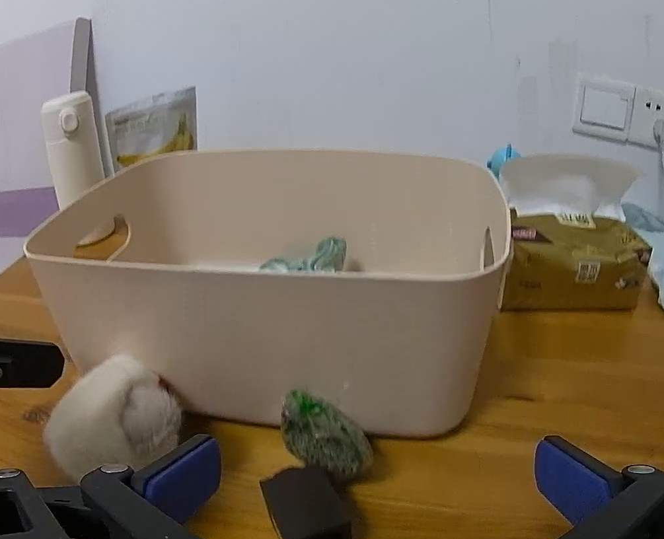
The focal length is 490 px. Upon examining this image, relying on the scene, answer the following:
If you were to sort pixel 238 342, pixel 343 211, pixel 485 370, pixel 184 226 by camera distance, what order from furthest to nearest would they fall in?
pixel 184 226
pixel 343 211
pixel 485 370
pixel 238 342

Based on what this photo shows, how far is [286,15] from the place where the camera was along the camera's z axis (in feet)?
2.18

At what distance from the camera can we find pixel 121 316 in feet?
0.86

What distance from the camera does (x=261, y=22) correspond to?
2.226 ft

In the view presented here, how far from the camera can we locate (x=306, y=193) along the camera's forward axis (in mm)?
421

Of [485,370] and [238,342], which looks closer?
[238,342]

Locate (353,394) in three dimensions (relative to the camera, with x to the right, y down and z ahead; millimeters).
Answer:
(11, 68, 262)

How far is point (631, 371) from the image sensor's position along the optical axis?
0.32 metres

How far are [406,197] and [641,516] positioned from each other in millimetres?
356

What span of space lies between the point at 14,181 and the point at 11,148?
0.07 metres

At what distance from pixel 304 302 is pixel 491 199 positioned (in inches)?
6.77

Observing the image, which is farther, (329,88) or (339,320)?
(329,88)

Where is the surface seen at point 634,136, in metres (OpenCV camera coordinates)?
(0.439, -0.212, 0.617)

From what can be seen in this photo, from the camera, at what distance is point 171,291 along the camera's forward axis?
9.43 inches

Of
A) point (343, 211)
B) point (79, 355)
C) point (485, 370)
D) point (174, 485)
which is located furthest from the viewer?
point (343, 211)

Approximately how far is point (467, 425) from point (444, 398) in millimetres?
47

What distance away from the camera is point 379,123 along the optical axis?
0.72 meters

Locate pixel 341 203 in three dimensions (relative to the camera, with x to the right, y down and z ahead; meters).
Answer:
(0.008, -0.056, 0.418)

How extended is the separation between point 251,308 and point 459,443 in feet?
0.49

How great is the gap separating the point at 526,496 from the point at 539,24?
0.62 m

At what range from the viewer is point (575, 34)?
0.58 m

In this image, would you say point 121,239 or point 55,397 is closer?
point 55,397

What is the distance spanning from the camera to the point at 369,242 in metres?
0.43
